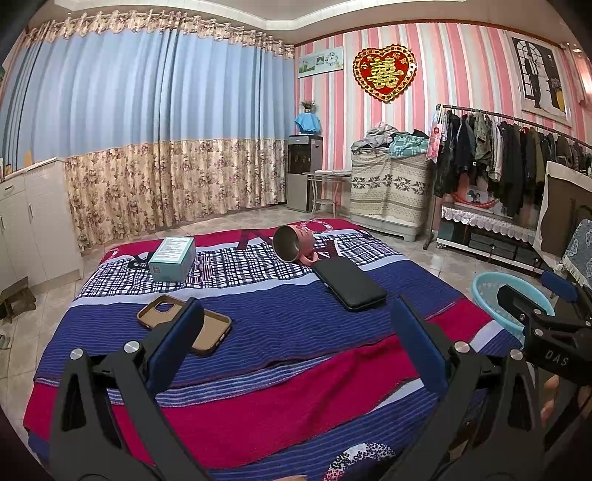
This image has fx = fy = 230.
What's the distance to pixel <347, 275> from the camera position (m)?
0.40

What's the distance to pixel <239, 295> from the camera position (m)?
0.37

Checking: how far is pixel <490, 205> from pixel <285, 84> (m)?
3.02

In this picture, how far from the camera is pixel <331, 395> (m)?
0.19

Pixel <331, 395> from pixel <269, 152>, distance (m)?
3.02

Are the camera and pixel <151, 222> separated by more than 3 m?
No.

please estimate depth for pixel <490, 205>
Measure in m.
1.64

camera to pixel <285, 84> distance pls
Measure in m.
2.77

